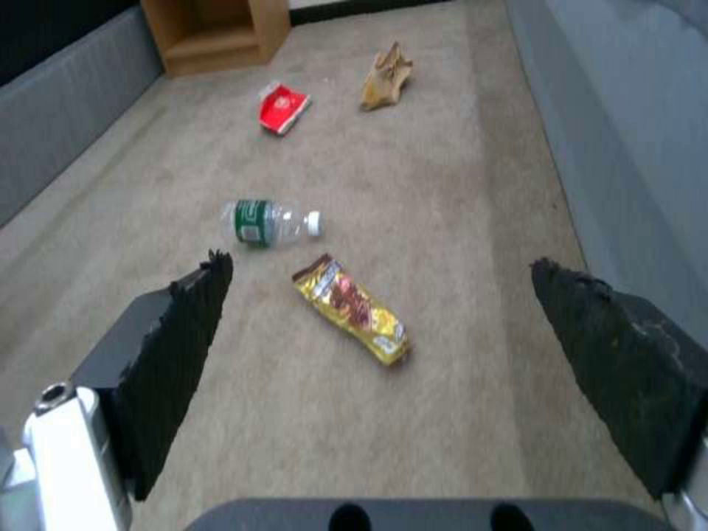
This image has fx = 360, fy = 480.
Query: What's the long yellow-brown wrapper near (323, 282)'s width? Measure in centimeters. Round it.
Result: 6 centimeters
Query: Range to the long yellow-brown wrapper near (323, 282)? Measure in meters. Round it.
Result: 0.55 meters
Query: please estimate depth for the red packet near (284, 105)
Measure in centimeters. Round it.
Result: 92 centimeters
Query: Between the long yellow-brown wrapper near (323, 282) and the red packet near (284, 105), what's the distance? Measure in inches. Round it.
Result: 20 inches
